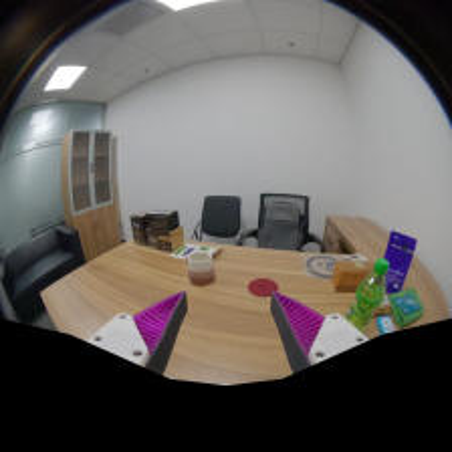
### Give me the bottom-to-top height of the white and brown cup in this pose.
8.0 cm.

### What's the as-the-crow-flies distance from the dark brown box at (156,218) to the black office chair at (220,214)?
99.0 cm.

